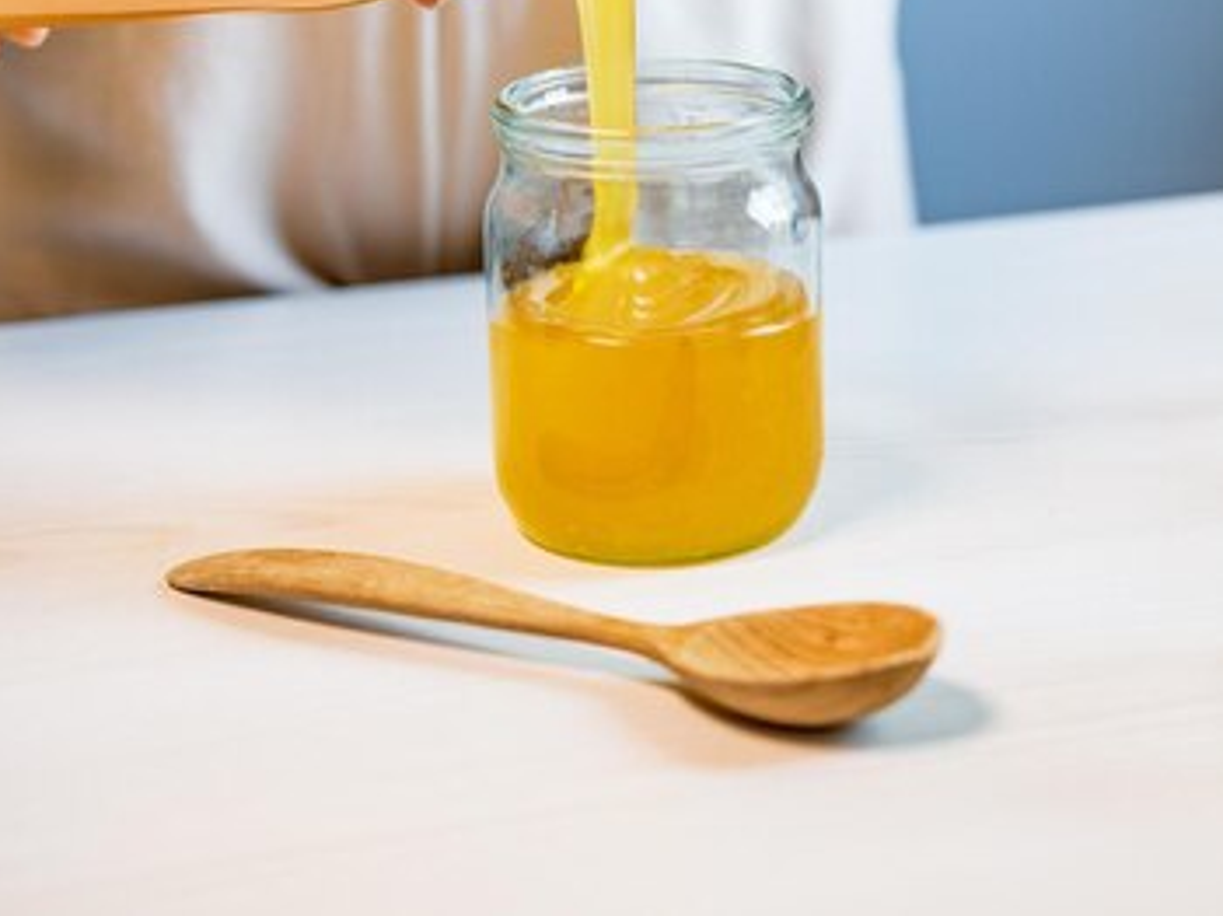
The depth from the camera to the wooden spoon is 1.053 m.
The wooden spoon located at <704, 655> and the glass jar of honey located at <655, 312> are 0.128 m apart.
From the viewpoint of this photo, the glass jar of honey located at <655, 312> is 1.154 m away.
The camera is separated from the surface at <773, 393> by 1.156 m.
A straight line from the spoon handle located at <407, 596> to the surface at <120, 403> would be 0.213 m long.
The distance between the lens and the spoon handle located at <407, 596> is 1.097 m.
